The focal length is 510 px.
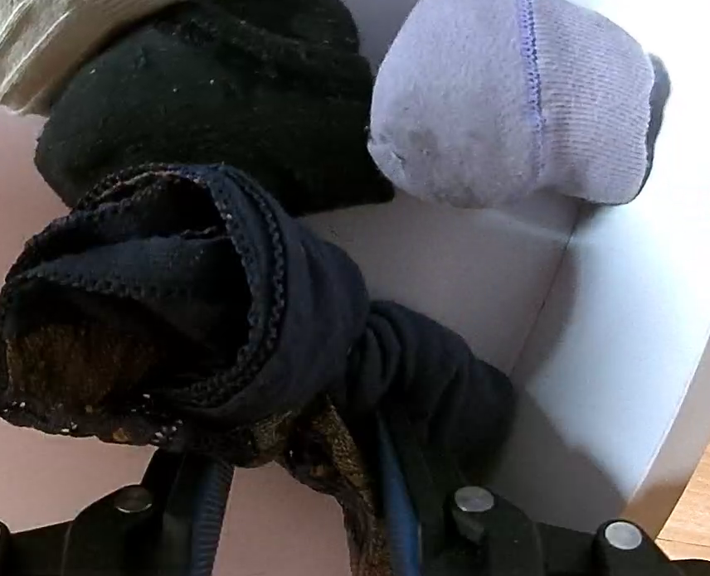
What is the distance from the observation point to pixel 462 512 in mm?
71

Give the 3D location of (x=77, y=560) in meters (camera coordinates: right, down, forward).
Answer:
(-0.034, 0.036, 0.052)

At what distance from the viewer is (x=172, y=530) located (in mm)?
65

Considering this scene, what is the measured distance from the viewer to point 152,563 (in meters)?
0.059

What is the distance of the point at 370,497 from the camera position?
0.087m

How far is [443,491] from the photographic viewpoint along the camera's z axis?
78mm

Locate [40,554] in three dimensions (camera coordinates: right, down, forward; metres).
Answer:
(-0.044, 0.040, 0.057)

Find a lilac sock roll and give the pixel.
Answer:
(510,104)

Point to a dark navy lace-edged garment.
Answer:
(178, 301)

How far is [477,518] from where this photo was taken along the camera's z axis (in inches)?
2.75

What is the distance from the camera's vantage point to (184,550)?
62 millimetres

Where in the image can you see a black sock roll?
(229,87)

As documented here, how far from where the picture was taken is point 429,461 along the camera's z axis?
0.085 meters
